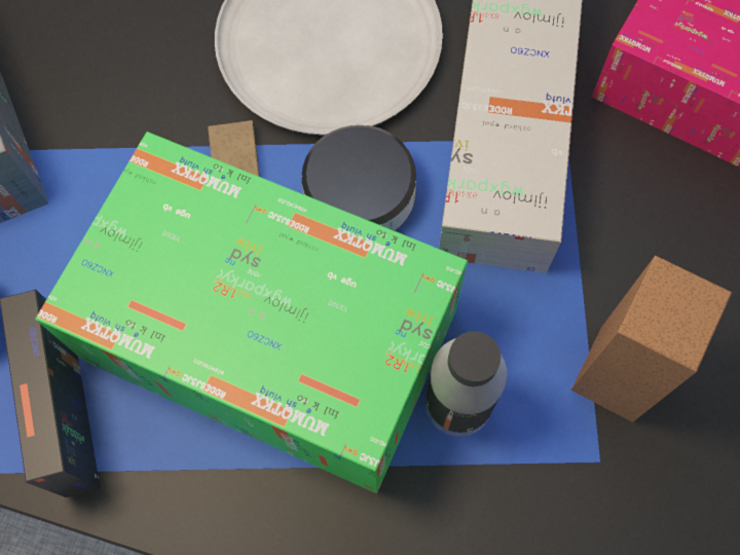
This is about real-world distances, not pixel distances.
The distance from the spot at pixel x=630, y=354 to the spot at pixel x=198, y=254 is 271 mm.
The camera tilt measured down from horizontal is 70°.
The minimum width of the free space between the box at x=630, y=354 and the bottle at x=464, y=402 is 57 mm.
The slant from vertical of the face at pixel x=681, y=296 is 90°.
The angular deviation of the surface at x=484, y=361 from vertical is 90°.
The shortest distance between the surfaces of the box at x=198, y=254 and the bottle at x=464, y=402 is 4 mm.
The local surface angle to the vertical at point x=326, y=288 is 90°.
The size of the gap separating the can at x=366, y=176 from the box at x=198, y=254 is 16 mm.
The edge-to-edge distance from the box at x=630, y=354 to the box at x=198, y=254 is 96 mm.
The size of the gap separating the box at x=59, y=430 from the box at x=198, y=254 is 4 mm.
